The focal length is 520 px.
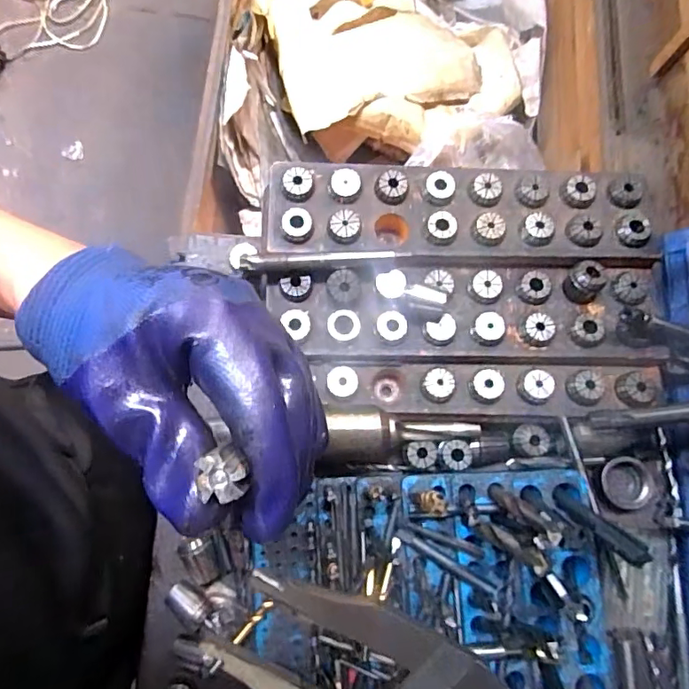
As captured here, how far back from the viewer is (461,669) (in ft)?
0.545

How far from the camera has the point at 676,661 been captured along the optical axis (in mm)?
496

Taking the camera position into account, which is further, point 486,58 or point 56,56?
point 56,56

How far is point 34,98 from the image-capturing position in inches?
56.92

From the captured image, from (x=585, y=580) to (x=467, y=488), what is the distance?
0.401ft

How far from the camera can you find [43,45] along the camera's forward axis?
1.400 m

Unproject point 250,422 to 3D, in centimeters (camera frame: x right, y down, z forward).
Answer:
(-3.4, 2.8, 18.6)

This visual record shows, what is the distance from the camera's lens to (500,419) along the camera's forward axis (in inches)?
19.92

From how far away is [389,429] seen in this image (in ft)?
1.543

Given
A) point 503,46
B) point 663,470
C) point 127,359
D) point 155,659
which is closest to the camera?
point 127,359

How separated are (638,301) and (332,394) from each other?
296mm

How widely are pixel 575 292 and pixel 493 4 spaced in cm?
83.7

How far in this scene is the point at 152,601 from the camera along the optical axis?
48.0 cm

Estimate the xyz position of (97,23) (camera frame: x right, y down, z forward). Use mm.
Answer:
(-682, -887, 1413)

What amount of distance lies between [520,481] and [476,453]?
0.050m

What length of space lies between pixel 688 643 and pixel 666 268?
355mm

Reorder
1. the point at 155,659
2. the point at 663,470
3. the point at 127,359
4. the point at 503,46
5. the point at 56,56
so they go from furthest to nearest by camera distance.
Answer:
the point at 56,56 → the point at 503,46 → the point at 663,470 → the point at 155,659 → the point at 127,359

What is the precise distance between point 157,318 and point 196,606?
36.8cm

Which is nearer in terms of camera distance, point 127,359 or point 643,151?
point 127,359

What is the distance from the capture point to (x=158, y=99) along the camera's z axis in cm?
149.2

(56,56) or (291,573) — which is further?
(56,56)

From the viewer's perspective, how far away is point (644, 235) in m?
0.503

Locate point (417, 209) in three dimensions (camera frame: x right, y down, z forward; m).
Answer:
(0.069, -0.130, 0.509)
